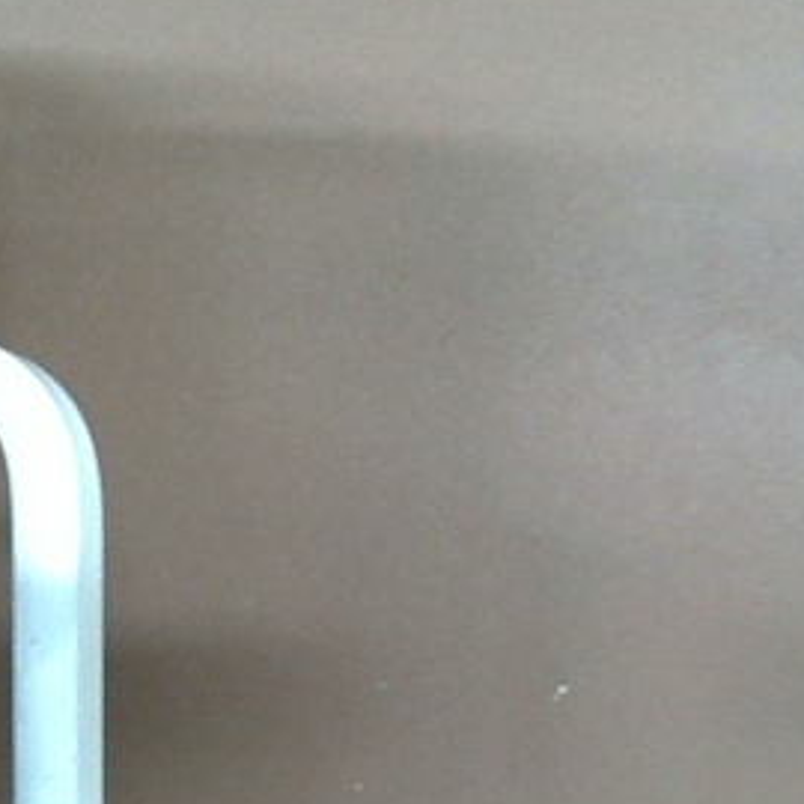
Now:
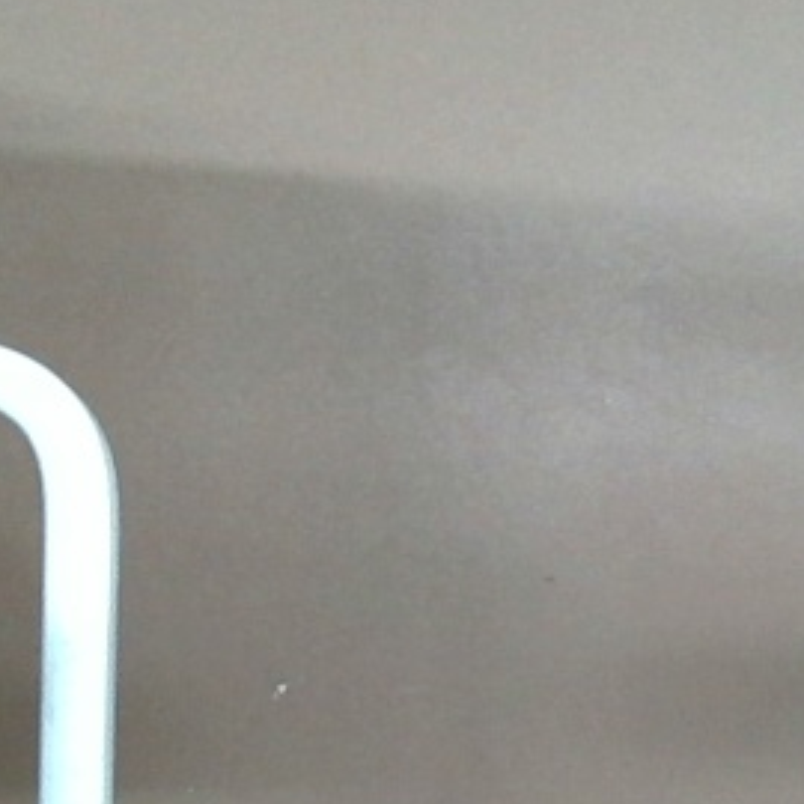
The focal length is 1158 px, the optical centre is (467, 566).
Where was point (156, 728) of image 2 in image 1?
[433, 721]
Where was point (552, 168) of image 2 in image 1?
out of view
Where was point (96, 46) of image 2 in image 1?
[371, 16]
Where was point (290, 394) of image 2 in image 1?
[570, 374]
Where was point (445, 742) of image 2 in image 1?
[731, 741]
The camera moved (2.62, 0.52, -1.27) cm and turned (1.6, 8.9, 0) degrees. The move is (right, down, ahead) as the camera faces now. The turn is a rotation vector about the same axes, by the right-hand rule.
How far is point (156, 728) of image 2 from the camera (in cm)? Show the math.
Match in image 1: (433, 721)
Lens distortion: small
With the camera's turn undone = (433, 721) rotated by (-1.6, -8.9, 0) degrees = (250, 757)
Parallax in x = 250 − 156 = 94 px
Pixels from centre = 250 − 467 = -217 px
Depth = (focal length × move right − pixels from centre × move ahead) / parallax = (1158 × 2.62 − (-217) × (-1.27)) / 94 = (3033.96 − 275.59) / 94 = 2758.37 / 94 = 29.3 cm
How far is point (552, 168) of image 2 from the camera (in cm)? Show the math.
Match in image 1: out of view, so can't triangulate
Depth ≈ 30.3 cm
